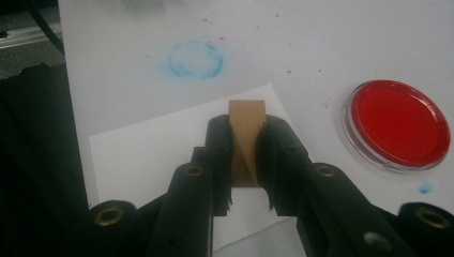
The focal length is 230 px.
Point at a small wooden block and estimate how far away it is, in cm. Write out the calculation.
Location: (246, 110)
Edge pixels: (247, 101), (247, 186)
Span in the image = 186 - 101 = 85 px
True span ≈ 3.8 cm
Distance = focal length · true span / span in the image = 230 · 3.8 / 85 = 10.3 cm
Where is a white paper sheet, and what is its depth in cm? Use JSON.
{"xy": [139, 152], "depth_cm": 16.8}
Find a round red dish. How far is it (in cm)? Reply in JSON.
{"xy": [399, 125], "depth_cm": 18.0}
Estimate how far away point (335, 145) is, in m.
0.183
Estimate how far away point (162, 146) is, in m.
0.171
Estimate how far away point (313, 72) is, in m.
0.214
